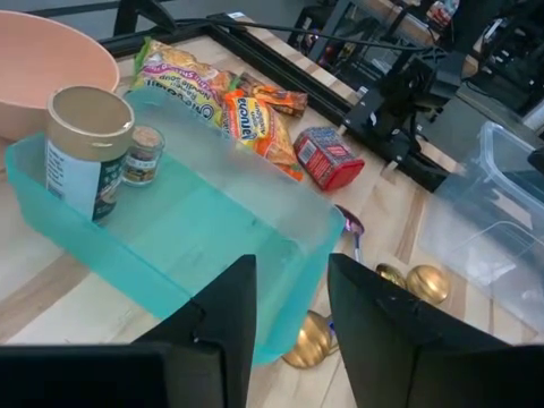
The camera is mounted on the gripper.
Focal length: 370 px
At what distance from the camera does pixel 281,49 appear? Looks like 78.4cm.
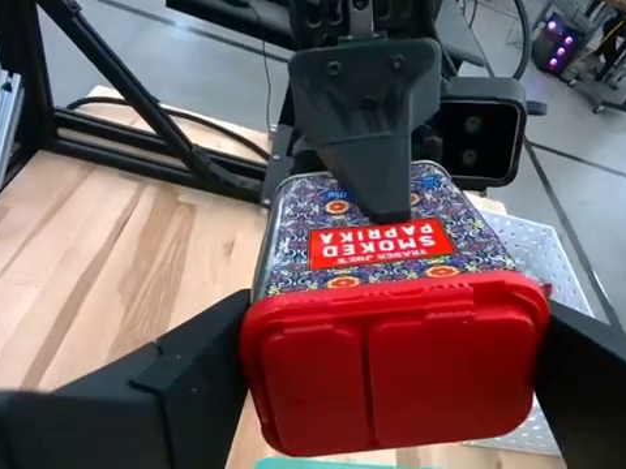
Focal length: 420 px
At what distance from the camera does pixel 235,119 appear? Looks like 232.9cm.
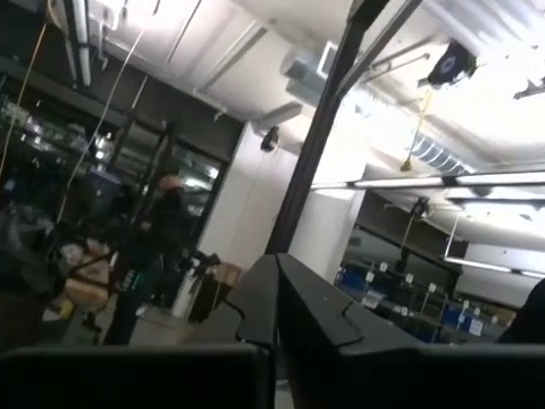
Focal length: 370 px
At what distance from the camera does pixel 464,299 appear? Looks like 493.0cm.
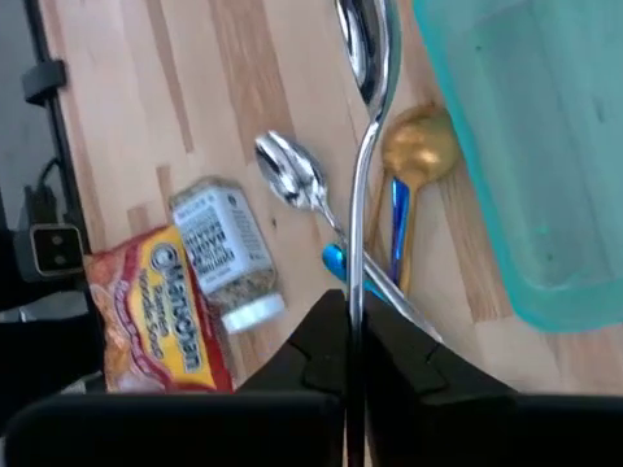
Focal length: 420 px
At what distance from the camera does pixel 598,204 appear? Looks like 23.7cm.
